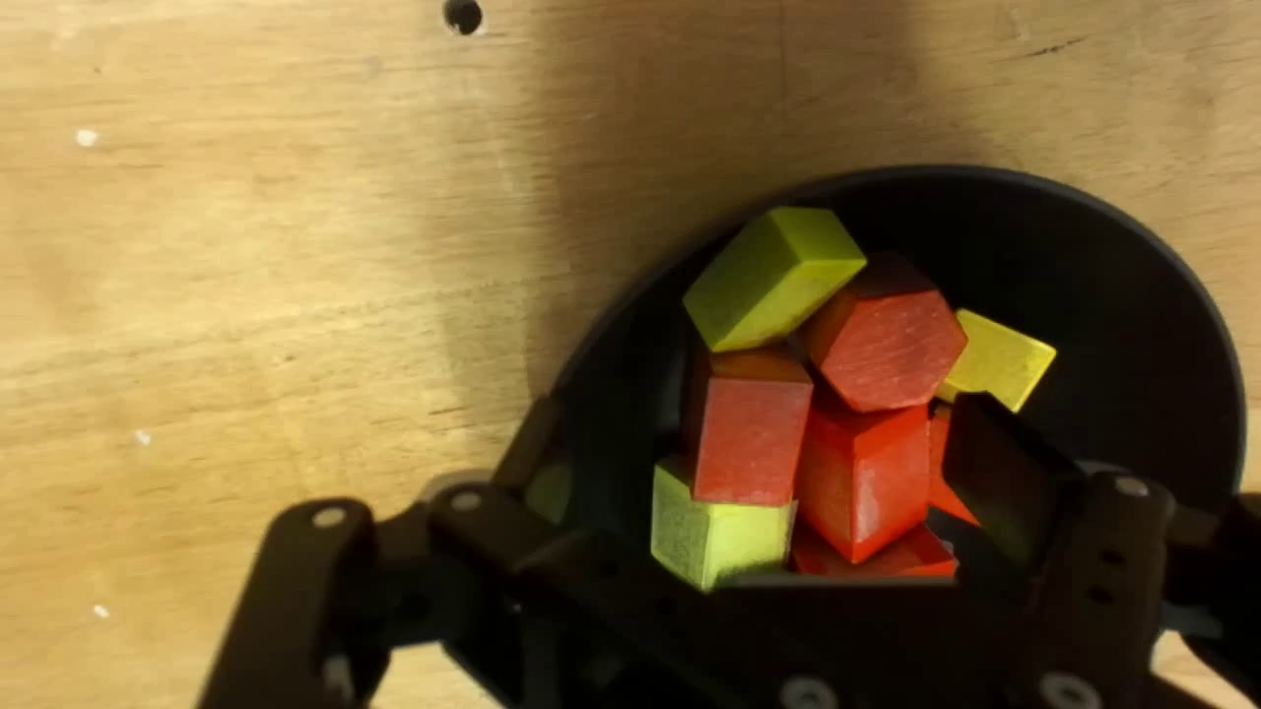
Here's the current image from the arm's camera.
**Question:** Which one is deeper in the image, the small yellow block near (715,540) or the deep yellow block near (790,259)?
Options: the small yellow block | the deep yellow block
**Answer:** the small yellow block

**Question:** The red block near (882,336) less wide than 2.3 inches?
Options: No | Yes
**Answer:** Yes

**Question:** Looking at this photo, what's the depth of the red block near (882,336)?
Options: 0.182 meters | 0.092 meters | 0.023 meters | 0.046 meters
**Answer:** 0.182 meters

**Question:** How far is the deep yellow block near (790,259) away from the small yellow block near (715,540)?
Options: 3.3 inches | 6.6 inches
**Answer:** 3.3 inches

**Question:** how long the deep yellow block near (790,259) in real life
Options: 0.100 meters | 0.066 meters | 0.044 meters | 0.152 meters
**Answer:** 0.044 meters

